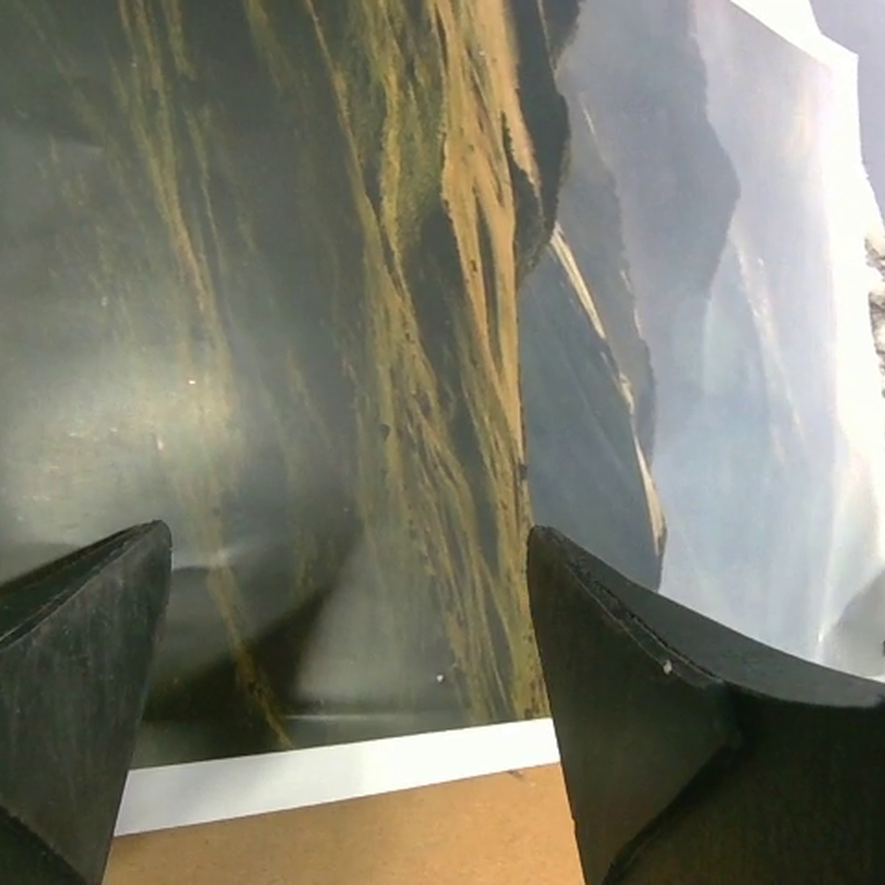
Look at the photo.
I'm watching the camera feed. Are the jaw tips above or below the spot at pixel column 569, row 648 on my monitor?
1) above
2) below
1
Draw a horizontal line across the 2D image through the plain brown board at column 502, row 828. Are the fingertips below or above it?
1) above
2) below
1
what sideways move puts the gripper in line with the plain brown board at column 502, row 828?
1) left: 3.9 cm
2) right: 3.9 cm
2
